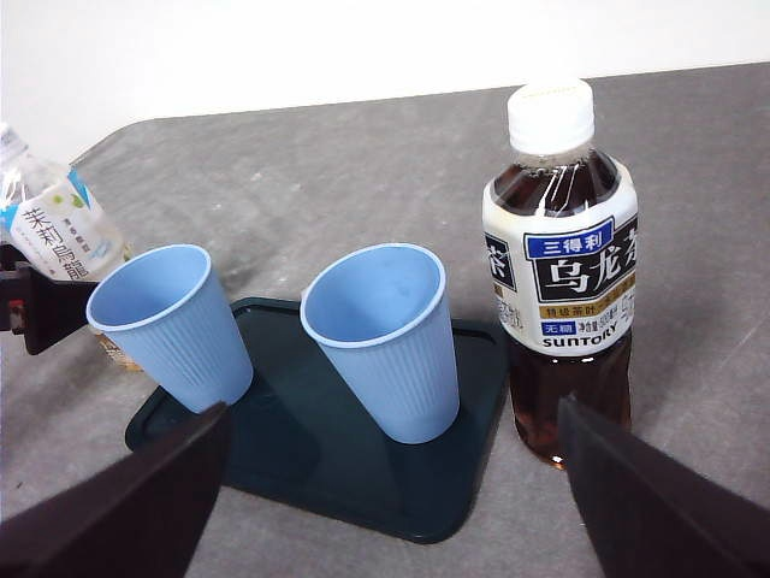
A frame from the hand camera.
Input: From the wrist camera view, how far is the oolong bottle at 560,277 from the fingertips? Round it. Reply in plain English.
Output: roughly 12 cm
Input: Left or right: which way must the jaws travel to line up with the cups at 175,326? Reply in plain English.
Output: For the cups at 175,326, it's left.
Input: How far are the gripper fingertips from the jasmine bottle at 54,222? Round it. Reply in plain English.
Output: The gap is 33 cm.
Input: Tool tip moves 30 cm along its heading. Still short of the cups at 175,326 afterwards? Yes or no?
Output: No
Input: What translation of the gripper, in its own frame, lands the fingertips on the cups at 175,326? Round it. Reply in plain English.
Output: You'd move 13 cm left, 7 cm down and 19 cm forward.
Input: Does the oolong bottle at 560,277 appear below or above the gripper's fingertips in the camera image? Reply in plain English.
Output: In the camera image, the oolong bottle at 560,277 is above the gripper's fingertips.
